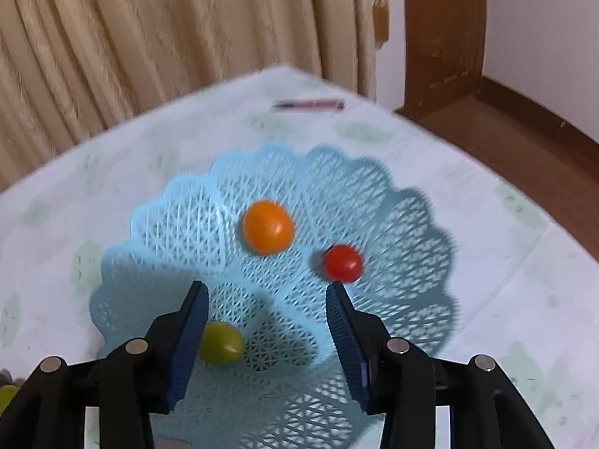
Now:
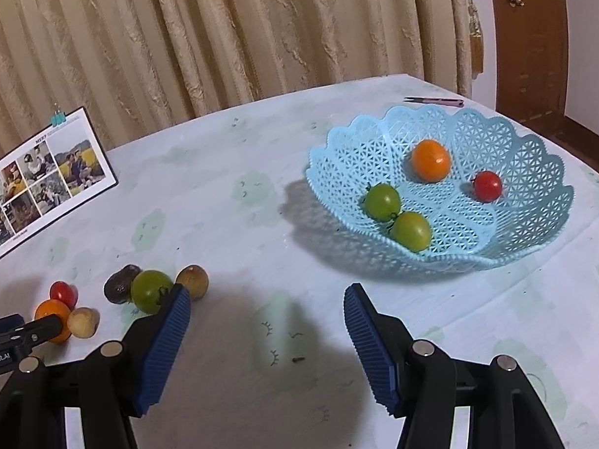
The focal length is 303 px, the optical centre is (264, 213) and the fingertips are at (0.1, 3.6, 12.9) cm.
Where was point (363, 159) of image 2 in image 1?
[184, 236]
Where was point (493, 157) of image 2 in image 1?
[357, 214]
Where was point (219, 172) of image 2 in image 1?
[63, 241]
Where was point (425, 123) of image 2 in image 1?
[268, 169]
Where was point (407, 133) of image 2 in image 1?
[243, 187]
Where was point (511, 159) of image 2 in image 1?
[382, 219]
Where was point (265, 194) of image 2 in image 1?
[95, 276]
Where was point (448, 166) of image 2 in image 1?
[291, 234]
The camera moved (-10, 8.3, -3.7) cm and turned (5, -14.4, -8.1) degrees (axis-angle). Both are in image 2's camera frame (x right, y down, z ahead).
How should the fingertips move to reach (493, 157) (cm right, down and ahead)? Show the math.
Match in image 1: (357, 214)
Lens distortion: too large to triangulate
Depth ≈ 21.9 cm
Right of the camera ≈ 21.4 cm
Down from the camera ≈ -5.2 cm
From the fingertips = (right, down, depth) - fingertips = (21.4, -5.2, 21.9) - (0.1, 3.6, 12.9) = (21.3, -8.8, 9.0) cm
Between the fingers? no
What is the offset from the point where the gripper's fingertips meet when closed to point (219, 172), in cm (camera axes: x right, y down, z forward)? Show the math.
Match in image 1: (63, 241)
Lens distortion: noticeable, but triangulation still works here
With the camera's turn undone = (63, 241) rotated by (-5, 14.4, 8.1) degrees = (154, 242)
Parallax in y = 242 - 172 = 70 px
Pixels from centre = 242 - 213 = 29 px
Depth = (focal length · move down - pixels from centre · move ahead) / parallax = (303 · 8.3 - 29 · (-3.7)) / 70 = (2514.9 - (-107.3)) / 70 = 2622.2 / 70 = 37.5 cm
Right of the camera = (x - centre x) · depth / focal length = (219 - 264) · 37.5 / 303 = -5.6 cm
Down from the camera = (y - centre y) · depth / focal length = (172 - 213) · 37.5 / 303 = -5.1 cm
From the fingertips = (right, down, depth) - fingertips = (-5.6, -5.1, 37.5) - (0.1, 3.6, 12.9) = (-5.7, -8.7, 24.6) cm
Between the fingers? no
